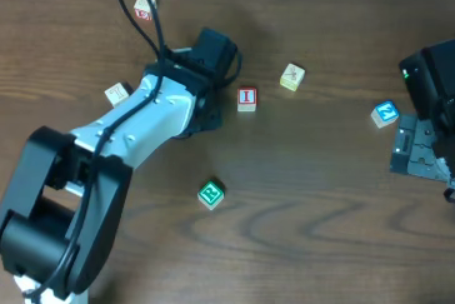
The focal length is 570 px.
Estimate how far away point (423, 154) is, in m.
0.610
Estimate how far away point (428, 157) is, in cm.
60.8
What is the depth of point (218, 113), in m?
0.851
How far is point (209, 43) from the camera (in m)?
0.732
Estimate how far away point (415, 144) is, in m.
0.613
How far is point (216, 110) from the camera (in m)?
0.851
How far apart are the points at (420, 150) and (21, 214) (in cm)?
40.4
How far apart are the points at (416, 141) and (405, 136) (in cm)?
2.5
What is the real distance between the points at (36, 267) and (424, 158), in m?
0.401
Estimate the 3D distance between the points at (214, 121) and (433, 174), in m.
0.348
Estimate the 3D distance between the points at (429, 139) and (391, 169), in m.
0.058
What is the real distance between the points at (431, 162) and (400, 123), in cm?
5.8
